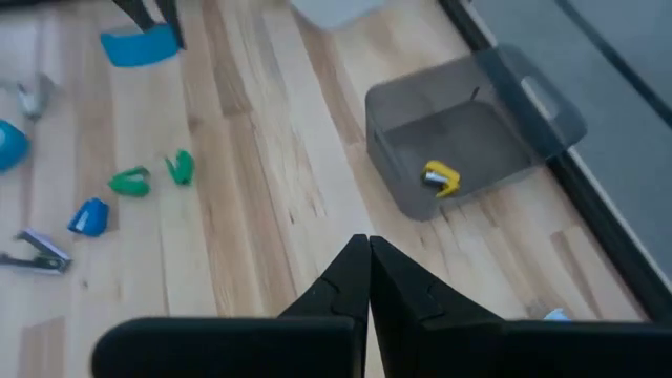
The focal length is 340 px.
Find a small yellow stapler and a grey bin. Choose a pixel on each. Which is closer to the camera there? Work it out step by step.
Small yellow stapler: at (439, 174), depth ≈ 38.0 cm
Grey bin: at (475, 113), depth ≈ 44.0 cm
Depths: 38.0 < 44.0
Closer: small yellow stapler
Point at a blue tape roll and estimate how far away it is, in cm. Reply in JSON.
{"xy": [141, 48], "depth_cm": 28.8}
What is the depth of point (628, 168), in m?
1.407
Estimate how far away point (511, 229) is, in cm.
37.4
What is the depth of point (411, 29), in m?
0.510
